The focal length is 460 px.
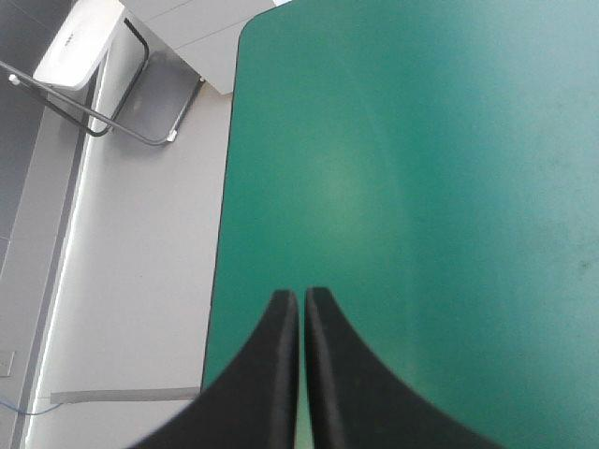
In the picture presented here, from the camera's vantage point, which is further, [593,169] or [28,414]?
[28,414]

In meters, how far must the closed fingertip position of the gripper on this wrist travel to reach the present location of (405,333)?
0.24

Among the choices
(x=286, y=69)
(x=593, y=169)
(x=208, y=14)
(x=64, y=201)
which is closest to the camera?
(x=593, y=169)

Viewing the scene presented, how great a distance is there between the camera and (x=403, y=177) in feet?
1.27

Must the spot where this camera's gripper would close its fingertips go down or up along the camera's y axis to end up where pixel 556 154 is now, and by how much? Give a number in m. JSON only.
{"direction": "up", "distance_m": 0.066}

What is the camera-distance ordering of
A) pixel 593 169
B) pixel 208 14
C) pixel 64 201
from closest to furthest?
pixel 593 169, pixel 208 14, pixel 64 201

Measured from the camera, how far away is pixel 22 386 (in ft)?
5.14

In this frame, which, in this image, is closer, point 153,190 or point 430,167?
point 430,167

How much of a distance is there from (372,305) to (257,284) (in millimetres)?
106

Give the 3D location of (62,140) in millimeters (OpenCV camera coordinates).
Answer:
(-1005, -261, 2010)

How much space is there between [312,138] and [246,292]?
156 millimetres

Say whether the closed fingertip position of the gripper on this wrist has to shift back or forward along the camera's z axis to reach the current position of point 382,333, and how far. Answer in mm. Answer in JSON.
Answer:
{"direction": "forward", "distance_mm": 227}

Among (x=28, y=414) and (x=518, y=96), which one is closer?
(x=518, y=96)

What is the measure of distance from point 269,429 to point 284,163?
0.39 metres

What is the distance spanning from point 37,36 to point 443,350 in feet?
7.01

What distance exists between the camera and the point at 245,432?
61 mm

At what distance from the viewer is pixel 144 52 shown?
193.3 centimetres

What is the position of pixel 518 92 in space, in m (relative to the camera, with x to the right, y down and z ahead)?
(0.177, -0.087, 0.373)

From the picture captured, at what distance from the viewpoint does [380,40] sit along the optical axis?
0.45 meters

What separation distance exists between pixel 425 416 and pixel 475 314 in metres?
0.29

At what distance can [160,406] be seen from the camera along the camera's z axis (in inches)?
50.60

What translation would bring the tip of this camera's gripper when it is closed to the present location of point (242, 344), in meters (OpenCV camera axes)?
(-0.047, 0.092, 0.278)

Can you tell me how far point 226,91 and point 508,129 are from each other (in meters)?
1.33

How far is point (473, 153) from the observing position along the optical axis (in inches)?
14.58

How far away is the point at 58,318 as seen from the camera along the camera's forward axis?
1611mm

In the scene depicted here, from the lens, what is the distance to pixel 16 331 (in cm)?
168.8

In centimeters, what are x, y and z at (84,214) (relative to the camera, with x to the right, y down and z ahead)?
(-79.4, 5.0, 175.4)
